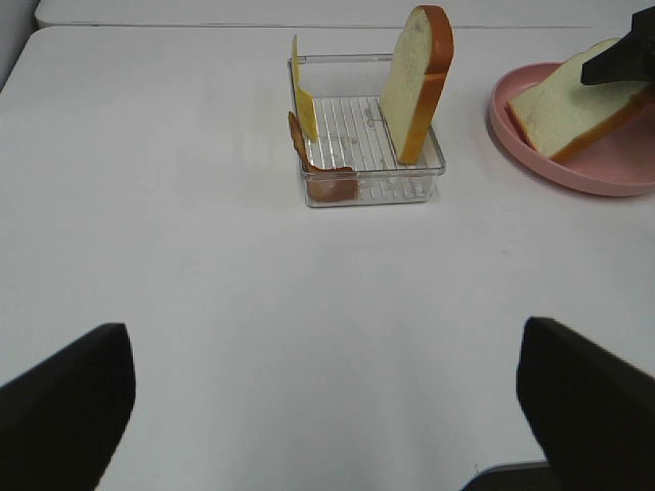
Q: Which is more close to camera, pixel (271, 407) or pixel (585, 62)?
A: It's pixel (271, 407).
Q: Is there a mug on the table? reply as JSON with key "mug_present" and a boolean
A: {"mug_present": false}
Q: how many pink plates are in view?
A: There is one pink plate.
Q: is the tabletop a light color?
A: Yes, it's white.
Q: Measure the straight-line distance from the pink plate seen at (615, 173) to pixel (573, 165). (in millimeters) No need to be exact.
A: Around 42 mm.
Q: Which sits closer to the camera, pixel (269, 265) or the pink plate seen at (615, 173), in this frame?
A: Pixel (269, 265) is closer.
